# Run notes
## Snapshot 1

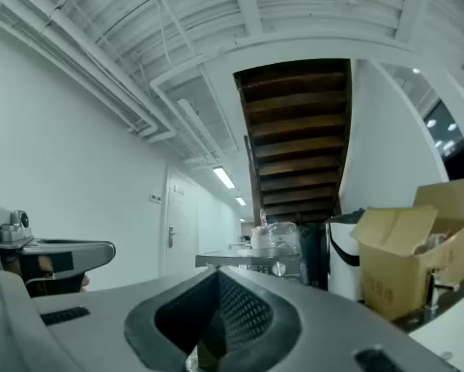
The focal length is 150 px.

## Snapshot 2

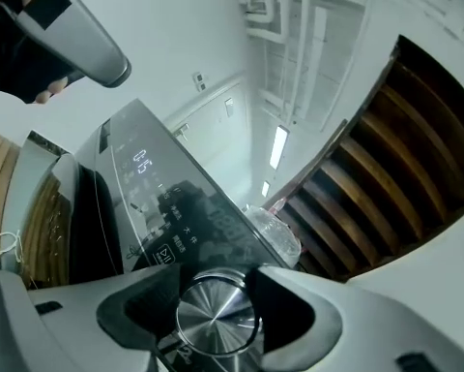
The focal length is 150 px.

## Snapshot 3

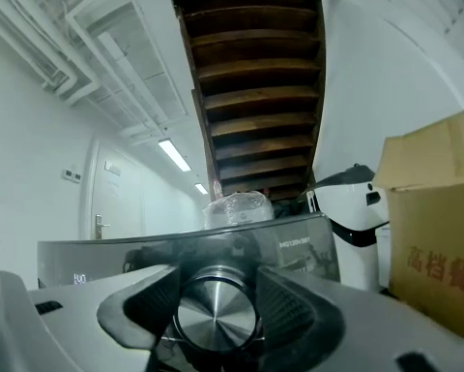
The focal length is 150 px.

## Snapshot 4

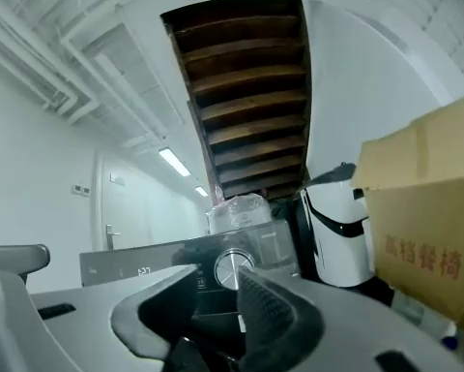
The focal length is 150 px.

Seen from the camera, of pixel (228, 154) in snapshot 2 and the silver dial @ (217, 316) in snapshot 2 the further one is pixel (228, 154) in snapshot 2.
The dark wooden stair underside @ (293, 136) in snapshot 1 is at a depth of 175 cm.
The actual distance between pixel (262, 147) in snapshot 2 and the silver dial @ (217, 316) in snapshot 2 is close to 347 cm.
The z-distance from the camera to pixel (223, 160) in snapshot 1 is 307 cm.
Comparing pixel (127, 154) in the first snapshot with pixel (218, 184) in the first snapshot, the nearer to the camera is pixel (127, 154) in the first snapshot.
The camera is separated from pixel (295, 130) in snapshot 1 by 160 cm.
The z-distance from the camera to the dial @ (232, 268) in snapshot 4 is 20 cm.
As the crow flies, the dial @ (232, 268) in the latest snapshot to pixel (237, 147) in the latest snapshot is 166 cm.
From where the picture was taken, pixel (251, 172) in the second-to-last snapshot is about 179 cm away.
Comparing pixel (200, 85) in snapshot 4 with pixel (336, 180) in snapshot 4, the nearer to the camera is pixel (336, 180) in snapshot 4.
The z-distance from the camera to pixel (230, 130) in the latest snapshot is 156 cm.
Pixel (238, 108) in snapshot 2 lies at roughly 199 cm from the camera.
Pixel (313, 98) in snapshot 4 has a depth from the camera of 141 cm.
